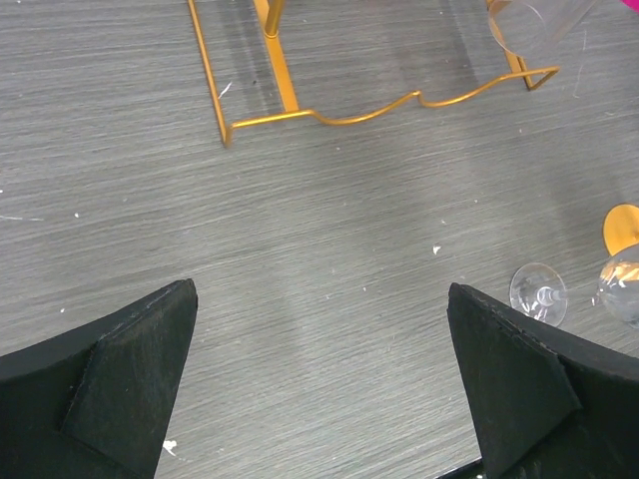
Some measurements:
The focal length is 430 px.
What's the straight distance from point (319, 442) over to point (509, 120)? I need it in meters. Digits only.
0.373
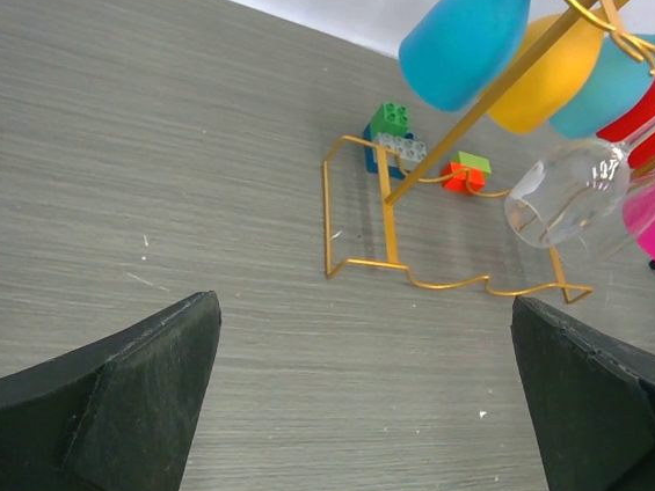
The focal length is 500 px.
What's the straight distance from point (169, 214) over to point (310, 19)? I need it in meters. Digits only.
0.380
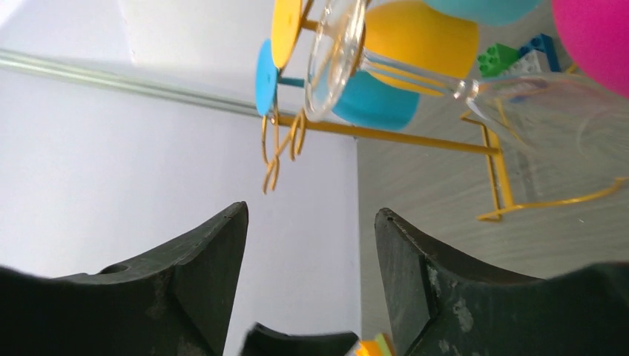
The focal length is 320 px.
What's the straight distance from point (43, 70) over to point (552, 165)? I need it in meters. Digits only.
1.019
